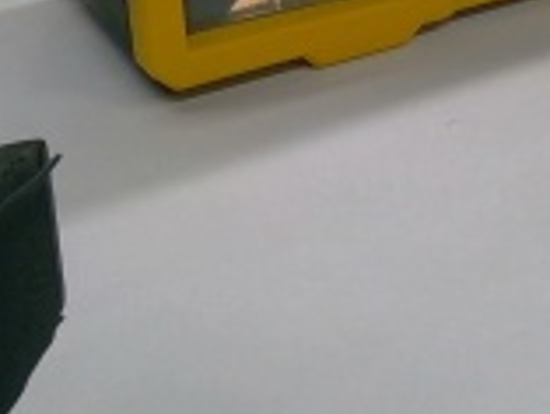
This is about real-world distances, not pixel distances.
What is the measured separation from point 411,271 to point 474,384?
0.143 feet

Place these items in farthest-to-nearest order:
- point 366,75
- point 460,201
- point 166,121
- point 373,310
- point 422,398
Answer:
point 366,75 > point 166,121 > point 460,201 > point 373,310 > point 422,398

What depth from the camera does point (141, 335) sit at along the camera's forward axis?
217 millimetres

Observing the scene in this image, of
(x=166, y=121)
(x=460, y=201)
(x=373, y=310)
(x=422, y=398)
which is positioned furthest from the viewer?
(x=166, y=121)

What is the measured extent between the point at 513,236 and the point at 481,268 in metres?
0.020

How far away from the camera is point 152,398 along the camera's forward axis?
0.200m

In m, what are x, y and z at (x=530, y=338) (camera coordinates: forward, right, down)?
(0.209, 0.071, 0.036)

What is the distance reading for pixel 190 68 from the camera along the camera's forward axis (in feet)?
0.995

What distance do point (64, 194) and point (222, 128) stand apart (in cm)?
6.6

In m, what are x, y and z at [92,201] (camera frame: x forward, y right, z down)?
(0.265, -0.061, -0.002)

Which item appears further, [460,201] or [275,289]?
[460,201]

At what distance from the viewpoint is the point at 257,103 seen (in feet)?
1.032

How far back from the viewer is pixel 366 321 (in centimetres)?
21.7

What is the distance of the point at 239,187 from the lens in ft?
0.884

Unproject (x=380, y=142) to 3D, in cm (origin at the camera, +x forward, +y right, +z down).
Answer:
(29.0, 4.1, -2.5)

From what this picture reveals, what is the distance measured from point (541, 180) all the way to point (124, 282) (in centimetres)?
14.6

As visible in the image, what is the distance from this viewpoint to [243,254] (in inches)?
9.52

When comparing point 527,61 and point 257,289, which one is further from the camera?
point 527,61

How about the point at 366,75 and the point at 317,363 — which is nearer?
the point at 317,363

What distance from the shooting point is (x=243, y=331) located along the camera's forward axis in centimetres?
21.6

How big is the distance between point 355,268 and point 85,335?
8.0 centimetres

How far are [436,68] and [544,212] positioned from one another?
0.106 metres

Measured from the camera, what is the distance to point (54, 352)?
213mm
